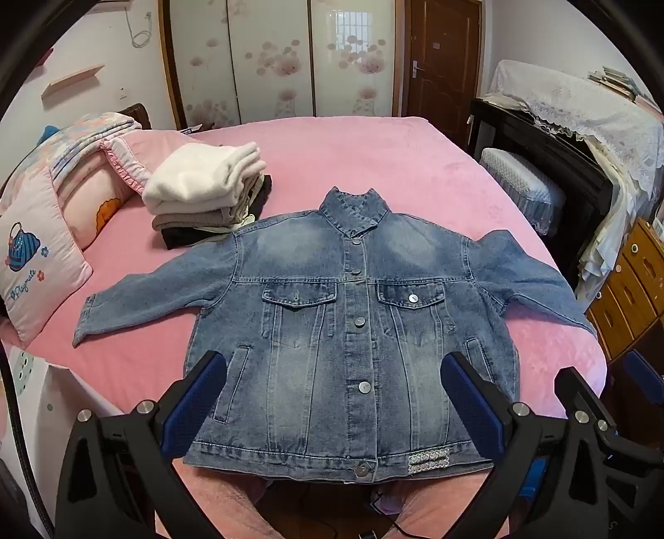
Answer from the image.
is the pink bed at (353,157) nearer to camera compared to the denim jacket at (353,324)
No
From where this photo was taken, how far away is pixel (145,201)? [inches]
19.0 inches
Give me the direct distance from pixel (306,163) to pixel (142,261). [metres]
0.642 metres
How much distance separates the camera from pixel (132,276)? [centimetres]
46.6 centimetres
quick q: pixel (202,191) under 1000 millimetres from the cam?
Yes
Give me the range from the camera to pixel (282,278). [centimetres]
47.4 centimetres
